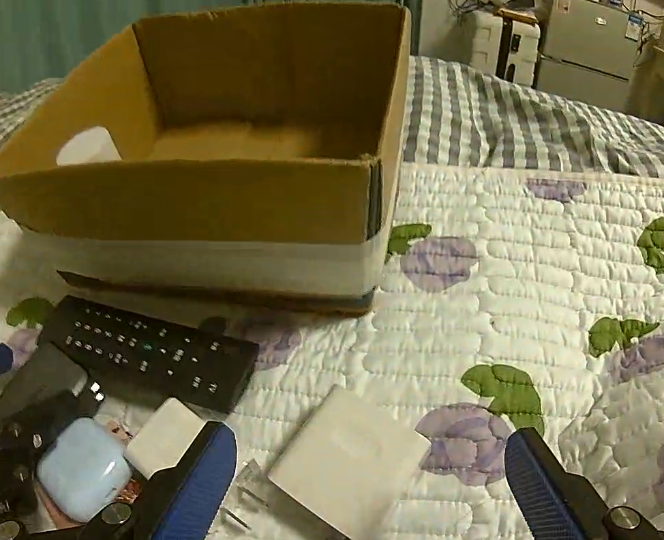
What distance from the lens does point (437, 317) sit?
0.222 m

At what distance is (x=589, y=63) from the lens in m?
1.327

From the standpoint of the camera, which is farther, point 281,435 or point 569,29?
point 569,29

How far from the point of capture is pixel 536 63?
1420mm

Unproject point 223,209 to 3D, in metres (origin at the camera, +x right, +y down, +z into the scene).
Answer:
(-0.045, -0.025, 0.170)

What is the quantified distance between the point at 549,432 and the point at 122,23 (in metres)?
1.647

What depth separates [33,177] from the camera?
0.164 metres

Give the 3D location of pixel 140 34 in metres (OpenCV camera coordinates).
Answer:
(-0.160, -0.196, 0.281)

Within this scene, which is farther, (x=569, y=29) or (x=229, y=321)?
(x=569, y=29)

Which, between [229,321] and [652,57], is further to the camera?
[652,57]

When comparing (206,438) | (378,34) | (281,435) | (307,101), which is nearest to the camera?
(206,438)

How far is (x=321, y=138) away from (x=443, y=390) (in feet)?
0.724

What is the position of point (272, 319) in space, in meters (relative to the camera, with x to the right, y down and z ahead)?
(-0.033, 0.027, 0.232)

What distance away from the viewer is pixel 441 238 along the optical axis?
0.860 ft

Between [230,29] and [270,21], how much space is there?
3.2 centimetres

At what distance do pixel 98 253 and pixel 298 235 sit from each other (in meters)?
0.118

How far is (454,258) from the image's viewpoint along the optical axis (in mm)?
250

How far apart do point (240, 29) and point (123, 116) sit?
114mm

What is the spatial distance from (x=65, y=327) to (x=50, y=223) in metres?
0.068

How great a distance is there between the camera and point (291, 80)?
31.1 centimetres

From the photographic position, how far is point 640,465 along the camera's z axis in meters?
0.119

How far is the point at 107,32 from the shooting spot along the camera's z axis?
1134 millimetres

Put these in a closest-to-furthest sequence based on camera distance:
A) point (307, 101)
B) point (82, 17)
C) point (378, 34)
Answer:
1. point (378, 34)
2. point (307, 101)
3. point (82, 17)
